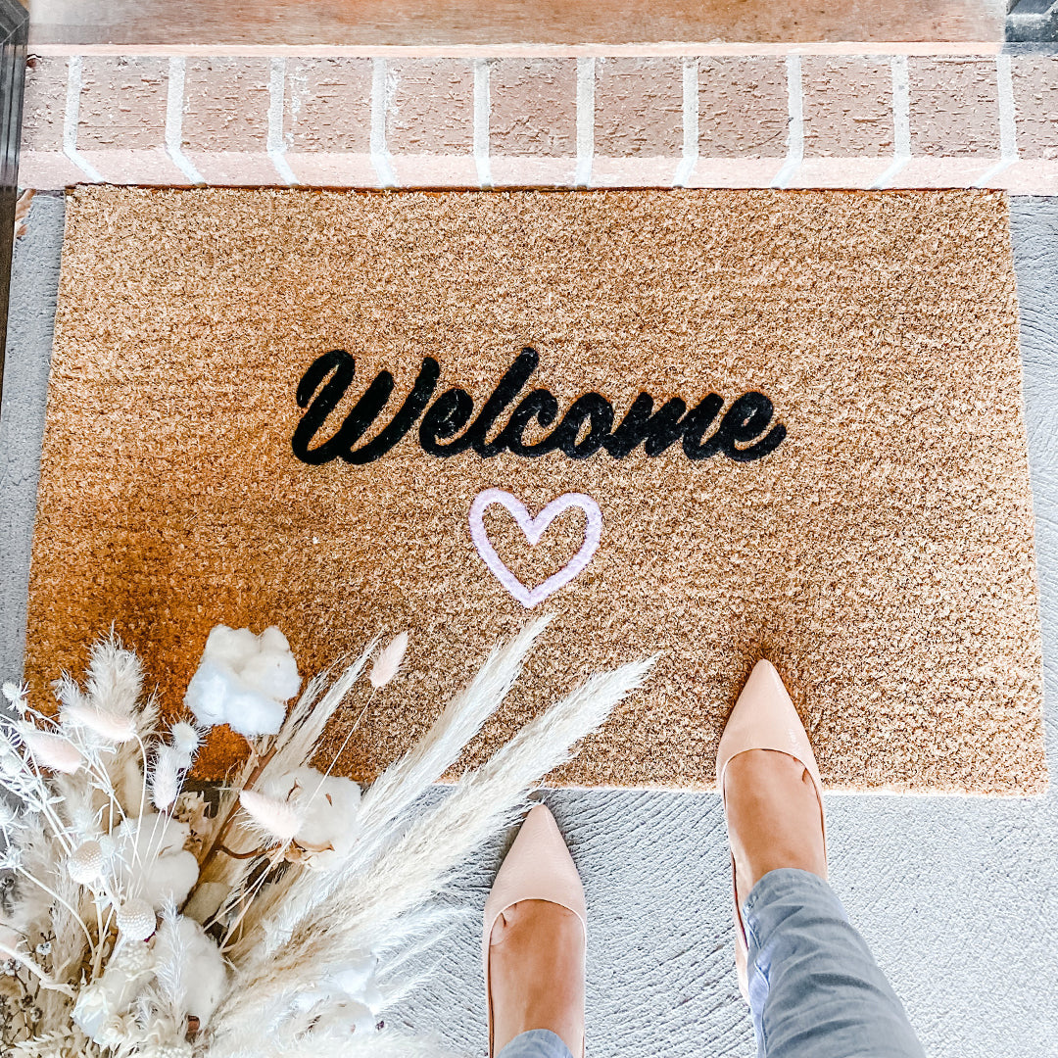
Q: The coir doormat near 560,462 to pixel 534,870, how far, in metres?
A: 0.307 metres
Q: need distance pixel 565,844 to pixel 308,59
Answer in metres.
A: 0.623 metres
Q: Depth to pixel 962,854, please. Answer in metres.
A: 0.868 metres
